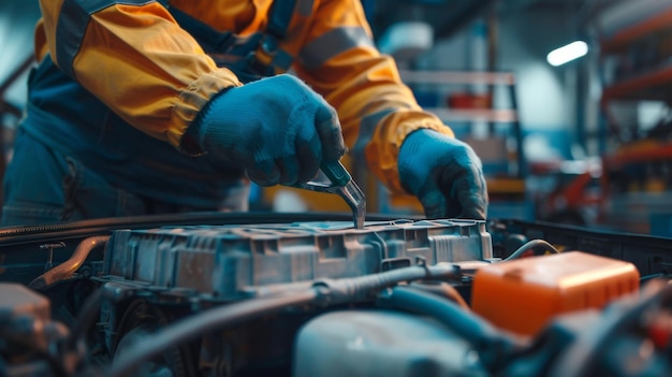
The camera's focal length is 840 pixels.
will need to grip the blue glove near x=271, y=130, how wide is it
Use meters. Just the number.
0.114
